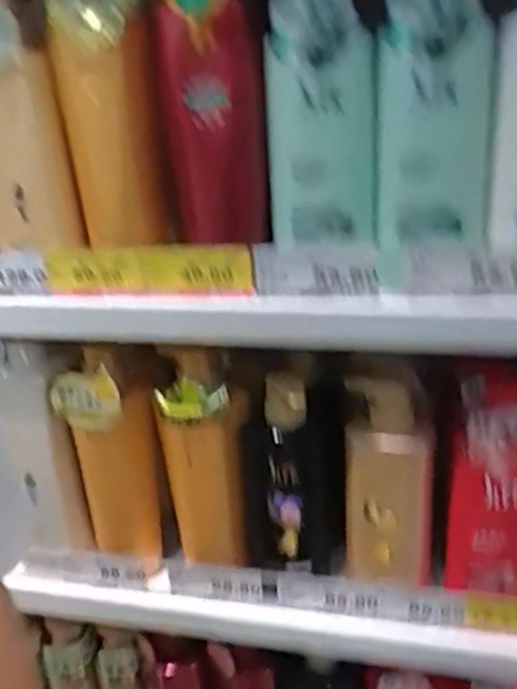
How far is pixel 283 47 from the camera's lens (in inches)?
18.98

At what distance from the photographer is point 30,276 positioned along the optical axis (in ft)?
1.878

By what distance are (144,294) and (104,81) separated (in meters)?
0.161

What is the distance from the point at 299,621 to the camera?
637 millimetres

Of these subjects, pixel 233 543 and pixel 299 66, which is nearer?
pixel 299 66

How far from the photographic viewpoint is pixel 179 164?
0.526 m

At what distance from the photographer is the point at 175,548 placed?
2.211 ft

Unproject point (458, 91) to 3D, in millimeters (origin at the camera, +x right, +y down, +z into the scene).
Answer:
(136, -173, 480)

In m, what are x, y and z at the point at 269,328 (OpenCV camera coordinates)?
(0.008, -0.012, 0.524)

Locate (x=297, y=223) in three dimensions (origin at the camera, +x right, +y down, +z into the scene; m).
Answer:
(0.029, -0.090, 0.518)

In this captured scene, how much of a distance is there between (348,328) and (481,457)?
0.530ft

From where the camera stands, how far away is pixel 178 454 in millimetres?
612

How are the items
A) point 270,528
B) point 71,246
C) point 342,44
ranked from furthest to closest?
point 270,528 → point 71,246 → point 342,44

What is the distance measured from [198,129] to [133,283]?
0.129 m

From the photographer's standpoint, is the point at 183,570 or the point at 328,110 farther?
the point at 183,570

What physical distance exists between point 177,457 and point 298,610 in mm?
185

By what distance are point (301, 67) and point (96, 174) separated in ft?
0.591

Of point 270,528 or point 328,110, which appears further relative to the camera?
point 270,528

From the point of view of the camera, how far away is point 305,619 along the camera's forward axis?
639 millimetres

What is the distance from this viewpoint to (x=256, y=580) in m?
0.647

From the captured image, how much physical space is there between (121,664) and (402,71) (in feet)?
2.144

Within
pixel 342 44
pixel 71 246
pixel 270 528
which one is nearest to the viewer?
pixel 342 44

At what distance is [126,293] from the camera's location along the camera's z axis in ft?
1.803
